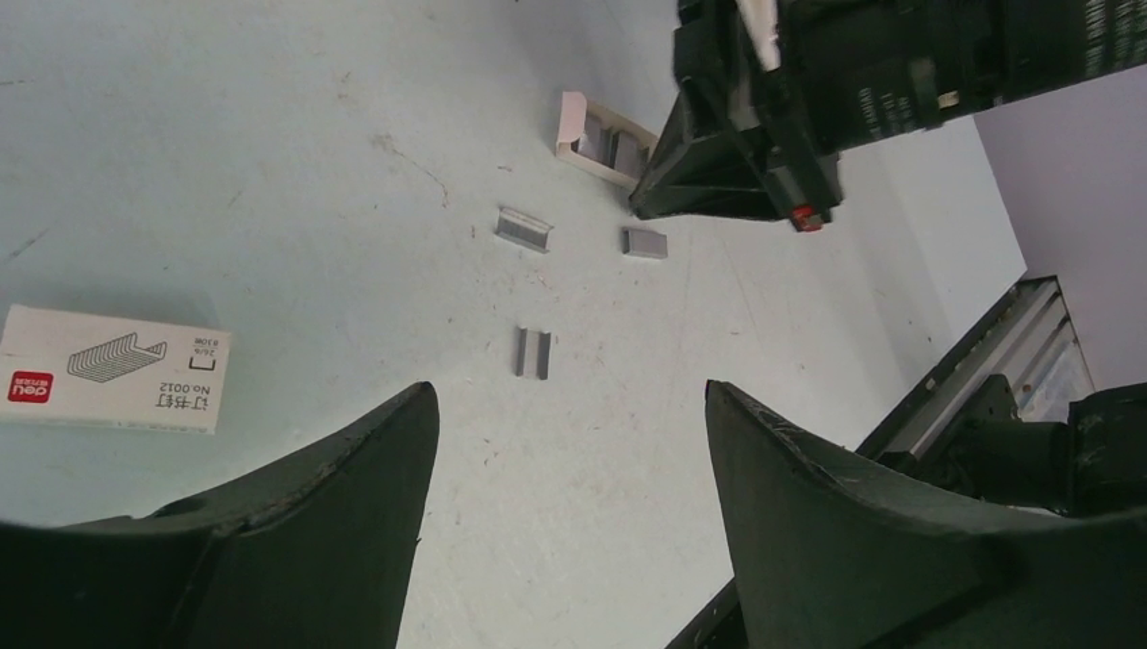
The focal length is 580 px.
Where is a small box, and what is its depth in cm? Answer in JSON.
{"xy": [98, 371], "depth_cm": 16.9}
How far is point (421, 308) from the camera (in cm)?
24.2
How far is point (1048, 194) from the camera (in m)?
0.607
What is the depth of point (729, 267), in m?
0.349
